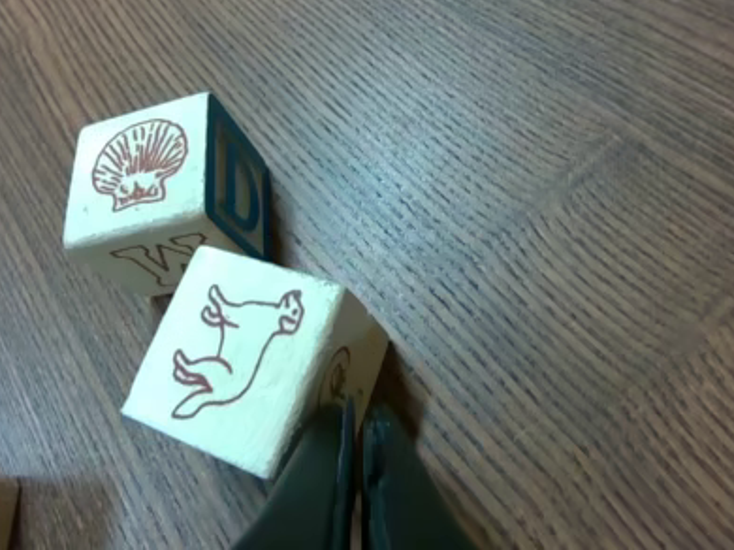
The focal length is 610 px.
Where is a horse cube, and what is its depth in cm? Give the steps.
Pixel: (270, 345)
Edges: (220, 459), (304, 275)
Span in the image = √((304 - 220)² + (459 - 275)²) = 202 px
Actual span ≈ 2.9 cm
Distance = focal length · actual span / span in the image = 610 · 2.9 / 202 = 8.8 cm
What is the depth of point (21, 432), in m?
0.134
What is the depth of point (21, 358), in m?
0.143
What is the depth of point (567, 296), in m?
0.114
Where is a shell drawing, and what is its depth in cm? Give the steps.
Pixel: (143, 155)
Edges: (113, 209), (163, 119)
Span in the image = √((163 - 113)² + (209 - 119)²) = 103 px
Actual span ≈ 2.1 cm
Distance = focal length · actual span / span in the image = 610 · 2.1 / 103 = 12.4 cm
